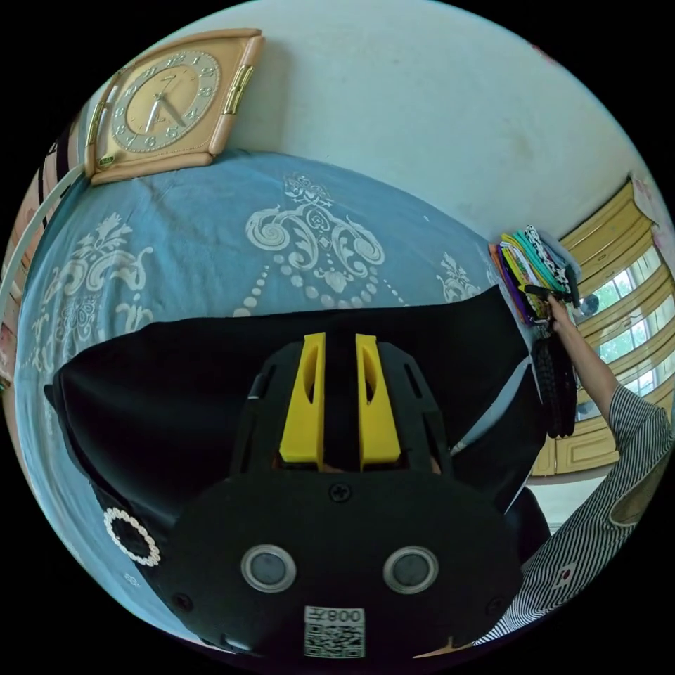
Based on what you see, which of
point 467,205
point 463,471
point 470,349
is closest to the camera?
point 463,471

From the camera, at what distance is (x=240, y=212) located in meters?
0.328

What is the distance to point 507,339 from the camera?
623mm

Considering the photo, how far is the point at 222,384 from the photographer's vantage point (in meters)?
0.217

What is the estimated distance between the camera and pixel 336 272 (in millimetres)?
372

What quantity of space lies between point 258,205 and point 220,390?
0.387 meters

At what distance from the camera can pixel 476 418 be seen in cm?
39.3

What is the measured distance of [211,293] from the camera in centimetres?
25.9

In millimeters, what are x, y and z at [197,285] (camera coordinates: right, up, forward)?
(-222, 90, 252)

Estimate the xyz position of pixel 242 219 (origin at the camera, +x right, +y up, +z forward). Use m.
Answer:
(-0.198, 0.250, 0.324)

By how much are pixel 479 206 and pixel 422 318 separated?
39.54 inches

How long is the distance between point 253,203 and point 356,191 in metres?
0.351

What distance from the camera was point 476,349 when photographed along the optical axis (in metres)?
0.483

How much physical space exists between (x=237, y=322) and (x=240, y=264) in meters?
0.115

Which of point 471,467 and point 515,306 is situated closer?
point 471,467

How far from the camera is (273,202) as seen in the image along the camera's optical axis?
1.223ft

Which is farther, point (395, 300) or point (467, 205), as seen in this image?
point (467, 205)

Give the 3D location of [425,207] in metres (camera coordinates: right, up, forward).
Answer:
(0.383, 0.617, 0.725)

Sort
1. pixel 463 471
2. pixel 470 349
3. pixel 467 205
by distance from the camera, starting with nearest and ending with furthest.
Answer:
pixel 463 471, pixel 470 349, pixel 467 205

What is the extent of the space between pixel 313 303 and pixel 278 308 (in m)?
0.061

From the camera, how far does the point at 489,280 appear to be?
2.525ft

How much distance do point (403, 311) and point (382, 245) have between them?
0.654ft

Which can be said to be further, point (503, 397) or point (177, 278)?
point (503, 397)
